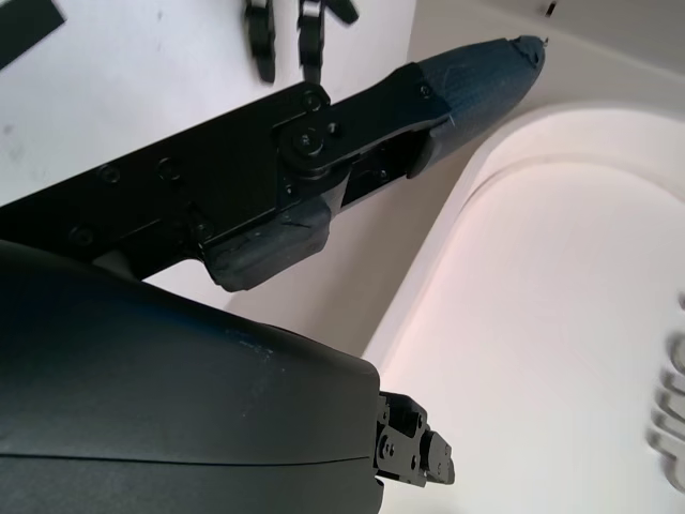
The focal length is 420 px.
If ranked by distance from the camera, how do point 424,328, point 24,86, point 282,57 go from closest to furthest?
point 24,86, point 282,57, point 424,328

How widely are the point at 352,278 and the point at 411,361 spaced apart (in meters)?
0.230

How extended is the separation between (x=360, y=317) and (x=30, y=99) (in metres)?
0.752

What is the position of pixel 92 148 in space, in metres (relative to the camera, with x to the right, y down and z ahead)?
(-0.231, -0.098, 0.372)

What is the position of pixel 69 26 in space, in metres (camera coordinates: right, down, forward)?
(-0.205, -0.168, 0.302)

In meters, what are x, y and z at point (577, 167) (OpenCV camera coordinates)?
(0.542, -0.217, 1.003)

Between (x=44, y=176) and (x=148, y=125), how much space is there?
108 millimetres

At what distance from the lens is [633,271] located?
0.921 m

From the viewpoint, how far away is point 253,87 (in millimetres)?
522

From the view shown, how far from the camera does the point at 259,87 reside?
533mm

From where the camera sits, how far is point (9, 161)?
12.38 inches

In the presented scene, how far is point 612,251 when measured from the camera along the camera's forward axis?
3.076 ft

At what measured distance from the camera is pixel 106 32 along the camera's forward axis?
329 mm

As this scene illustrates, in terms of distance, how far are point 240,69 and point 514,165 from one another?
2.432 ft

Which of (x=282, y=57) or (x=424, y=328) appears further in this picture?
(x=424, y=328)

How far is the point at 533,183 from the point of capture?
1.004 m

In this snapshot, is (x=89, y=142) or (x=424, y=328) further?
(x=424, y=328)

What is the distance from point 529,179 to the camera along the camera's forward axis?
1.008 metres

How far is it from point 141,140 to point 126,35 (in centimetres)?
10.1

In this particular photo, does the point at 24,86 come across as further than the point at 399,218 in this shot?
No

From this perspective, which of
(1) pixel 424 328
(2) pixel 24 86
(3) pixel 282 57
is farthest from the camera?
(1) pixel 424 328

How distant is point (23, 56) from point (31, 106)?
0.036m

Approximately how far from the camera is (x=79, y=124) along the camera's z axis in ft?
1.149
